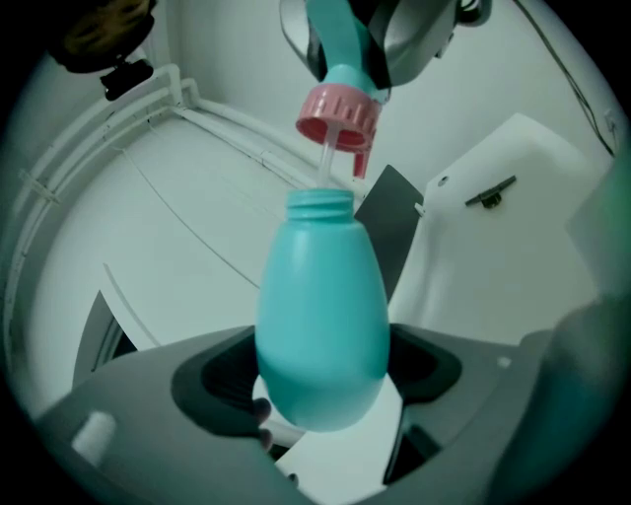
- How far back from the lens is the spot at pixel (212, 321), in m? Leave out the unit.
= 0.458
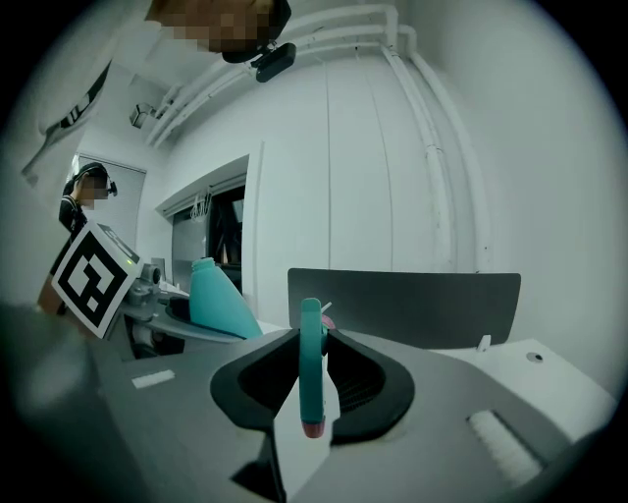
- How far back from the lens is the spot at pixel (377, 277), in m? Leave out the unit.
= 0.400
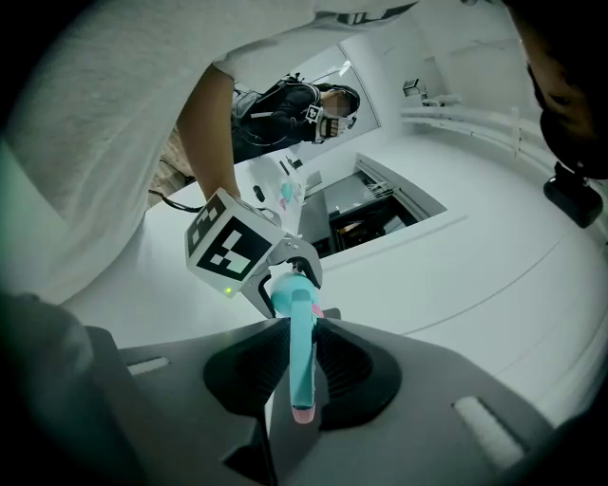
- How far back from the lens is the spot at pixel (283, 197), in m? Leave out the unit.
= 1.026
